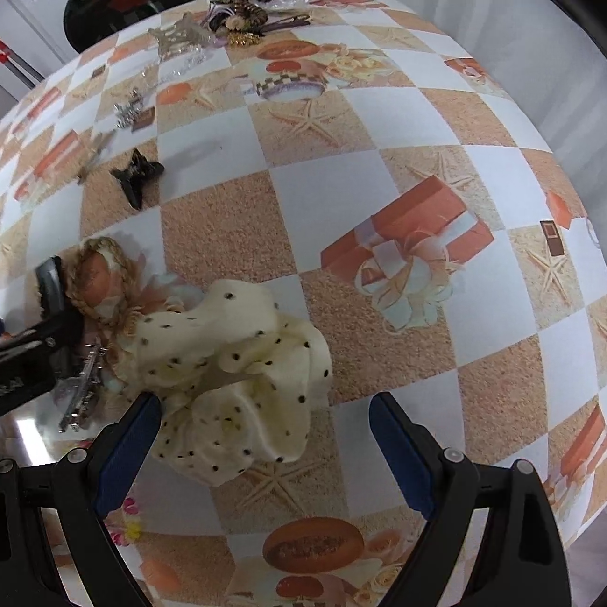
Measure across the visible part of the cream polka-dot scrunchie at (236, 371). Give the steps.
Actual span ≈ 6.5 cm
Edges: (199, 304), (258, 460)
Span in pixels = √((258 − 199)² + (460 − 304)²) = 167 px
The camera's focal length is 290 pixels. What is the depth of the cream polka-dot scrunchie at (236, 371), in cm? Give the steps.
Depth = focal length × actual span ÷ span in pixels = 290 × 6.5 ÷ 167 = 11.3 cm
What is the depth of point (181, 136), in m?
0.160
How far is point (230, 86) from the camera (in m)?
0.162
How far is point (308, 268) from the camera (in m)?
0.135
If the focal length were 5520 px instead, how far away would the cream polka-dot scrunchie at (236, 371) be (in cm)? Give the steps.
Depth = focal length × actual span ÷ span in pixels = 5520 × 6.5 ÷ 167 = 214.9 cm
